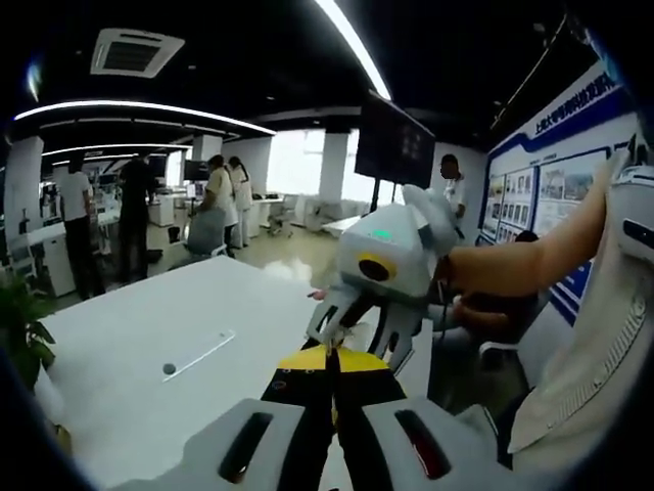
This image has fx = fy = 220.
the depth at the point at (475, 312)? Tell me briefly.
Answer:
Looks like 38.5 inches.
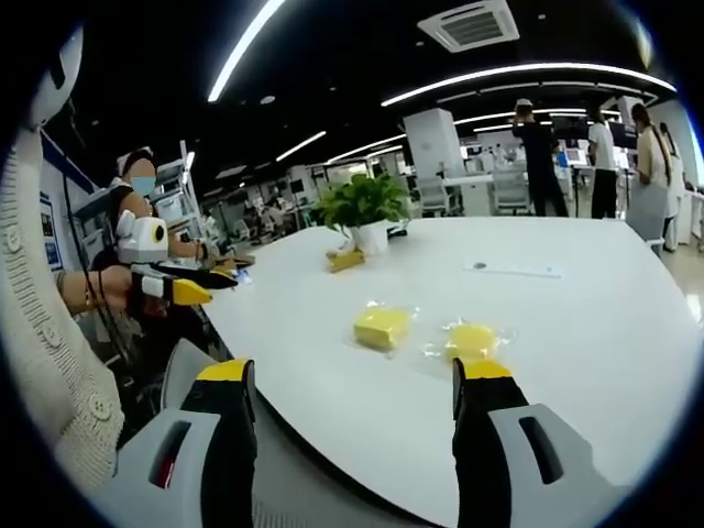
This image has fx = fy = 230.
the depth at the point at (447, 76)? Tell me briefly.
Answer:
Looks like 109.1 inches.
